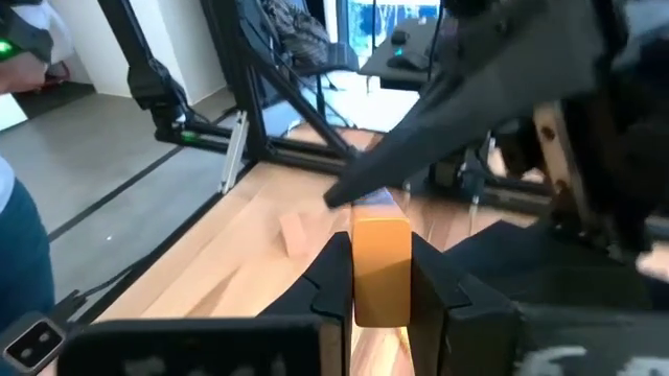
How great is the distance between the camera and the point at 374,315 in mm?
86

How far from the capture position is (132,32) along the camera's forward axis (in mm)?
675

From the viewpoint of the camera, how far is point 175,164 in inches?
90.97

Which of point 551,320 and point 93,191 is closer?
point 551,320

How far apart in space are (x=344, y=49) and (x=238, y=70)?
1488 millimetres

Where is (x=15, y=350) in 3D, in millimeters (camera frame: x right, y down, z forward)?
(-337, 167, 348)

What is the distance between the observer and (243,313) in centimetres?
42.0

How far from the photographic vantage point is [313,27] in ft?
6.003

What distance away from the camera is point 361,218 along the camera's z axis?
8.6 centimetres

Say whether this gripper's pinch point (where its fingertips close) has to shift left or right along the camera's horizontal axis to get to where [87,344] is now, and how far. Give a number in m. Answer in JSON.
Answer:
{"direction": "left", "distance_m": 0.038}

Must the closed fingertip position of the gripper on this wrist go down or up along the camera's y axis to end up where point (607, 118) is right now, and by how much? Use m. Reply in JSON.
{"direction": "up", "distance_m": 0.042}

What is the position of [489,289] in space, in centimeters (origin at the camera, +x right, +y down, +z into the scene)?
(3.0, 2.0, 6.8)

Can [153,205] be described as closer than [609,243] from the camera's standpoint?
No

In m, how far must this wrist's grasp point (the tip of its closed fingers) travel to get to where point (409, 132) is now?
0.042

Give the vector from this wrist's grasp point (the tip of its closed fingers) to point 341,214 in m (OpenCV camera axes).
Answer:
(-0.011, 0.024, 0.451)

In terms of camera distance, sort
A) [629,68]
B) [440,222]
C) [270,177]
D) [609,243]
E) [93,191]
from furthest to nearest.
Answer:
[93,191], [270,177], [440,222], [609,243], [629,68]

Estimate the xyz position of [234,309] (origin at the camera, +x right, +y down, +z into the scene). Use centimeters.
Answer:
(-13.5, 15.3, 42.6)

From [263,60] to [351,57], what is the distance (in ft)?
4.575

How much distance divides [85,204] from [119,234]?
1.400 feet

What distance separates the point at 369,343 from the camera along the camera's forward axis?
385 millimetres

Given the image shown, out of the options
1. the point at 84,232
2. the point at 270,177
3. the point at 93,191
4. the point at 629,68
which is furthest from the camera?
the point at 93,191

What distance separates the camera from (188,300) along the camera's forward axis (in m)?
0.438

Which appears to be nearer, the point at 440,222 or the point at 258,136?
the point at 440,222

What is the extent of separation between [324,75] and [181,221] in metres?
1.589

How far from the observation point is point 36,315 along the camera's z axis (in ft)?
1.214

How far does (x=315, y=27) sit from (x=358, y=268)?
6.499 ft

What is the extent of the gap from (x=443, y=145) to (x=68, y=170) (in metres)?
2.876
